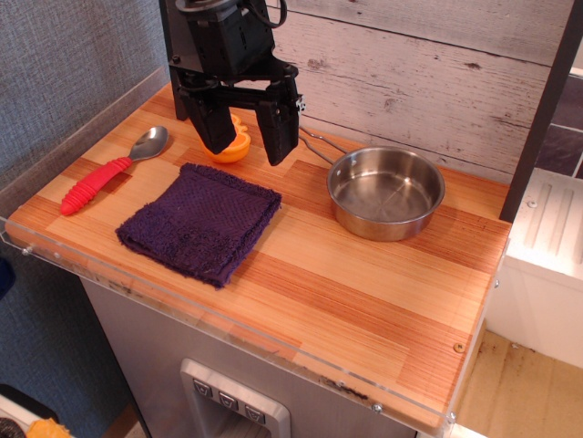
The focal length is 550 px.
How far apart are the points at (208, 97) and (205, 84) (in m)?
0.012
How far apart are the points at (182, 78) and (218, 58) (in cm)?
5.3
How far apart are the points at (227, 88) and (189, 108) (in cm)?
3.0
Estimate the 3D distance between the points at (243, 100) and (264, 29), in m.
0.047
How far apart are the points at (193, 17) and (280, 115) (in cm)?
7.6
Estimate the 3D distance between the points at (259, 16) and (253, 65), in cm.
3.1
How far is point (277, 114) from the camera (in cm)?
34.4
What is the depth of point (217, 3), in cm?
31.4
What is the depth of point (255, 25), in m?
0.348
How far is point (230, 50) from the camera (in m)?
0.334
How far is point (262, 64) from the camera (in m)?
0.348
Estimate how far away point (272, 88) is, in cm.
34.4
